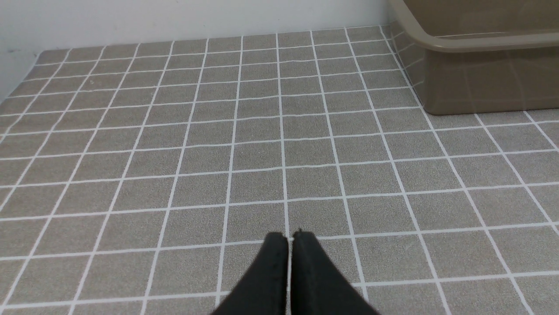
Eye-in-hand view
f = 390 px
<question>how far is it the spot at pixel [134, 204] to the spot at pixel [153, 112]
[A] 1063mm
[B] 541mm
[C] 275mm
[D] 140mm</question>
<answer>D</answer>
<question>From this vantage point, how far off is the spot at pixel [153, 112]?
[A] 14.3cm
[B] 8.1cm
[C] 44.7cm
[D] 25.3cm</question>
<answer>C</answer>
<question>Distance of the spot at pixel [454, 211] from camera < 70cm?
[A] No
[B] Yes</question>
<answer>B</answer>
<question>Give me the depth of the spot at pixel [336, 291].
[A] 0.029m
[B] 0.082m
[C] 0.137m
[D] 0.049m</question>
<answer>B</answer>
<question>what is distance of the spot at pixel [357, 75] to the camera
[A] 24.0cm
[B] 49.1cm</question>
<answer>B</answer>
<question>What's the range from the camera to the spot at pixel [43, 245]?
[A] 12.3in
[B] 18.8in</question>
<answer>A</answer>
